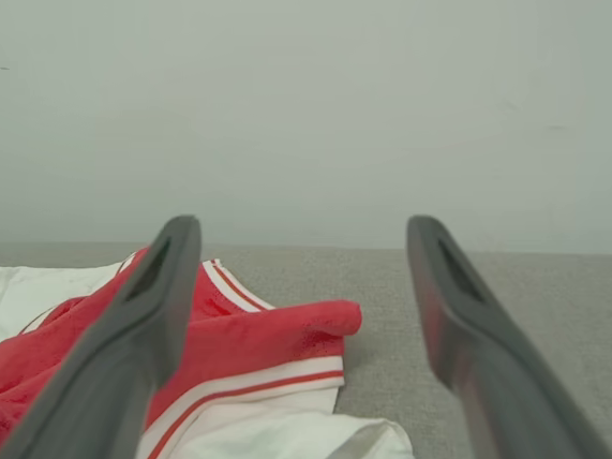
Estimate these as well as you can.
Seen from the camera, the spot at 345,141 lies at a depth of 60 cm.
Measured from the camera, the farther of the spot at 401,289 and the spot at 94,410 is the spot at 401,289.
The nearer to the camera, of the spot at 384,283 and the spot at 103,105, is the spot at 384,283.
The camera sees the spot at 534,274 at a depth of 42 cm.
In this image, the depth of the spot at 33,358 is roughly 28 cm.
